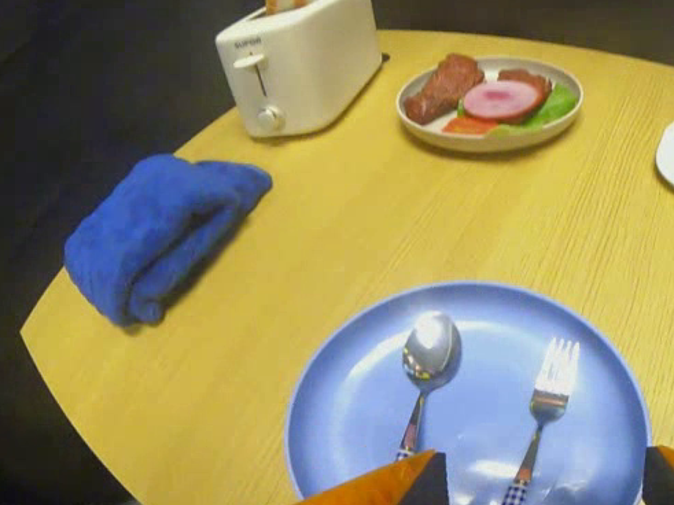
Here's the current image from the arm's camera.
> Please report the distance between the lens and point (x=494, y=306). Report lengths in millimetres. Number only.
268
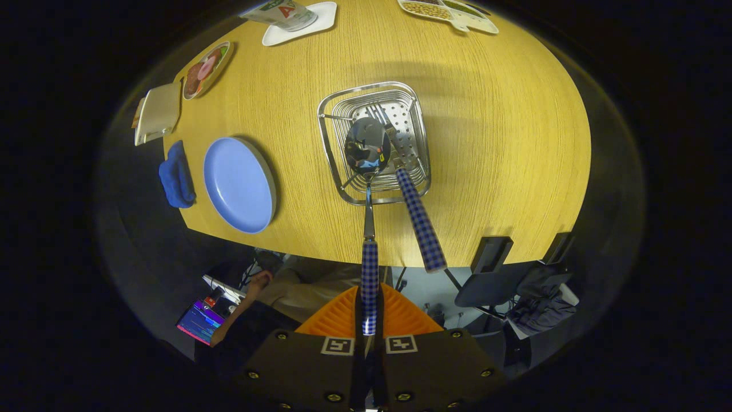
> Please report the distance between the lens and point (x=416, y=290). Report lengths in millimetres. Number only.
1138
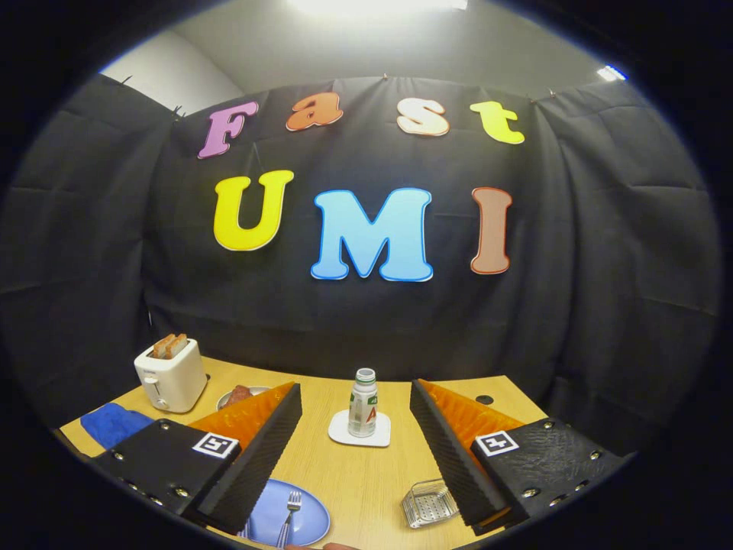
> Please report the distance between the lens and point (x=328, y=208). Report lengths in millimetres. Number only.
709
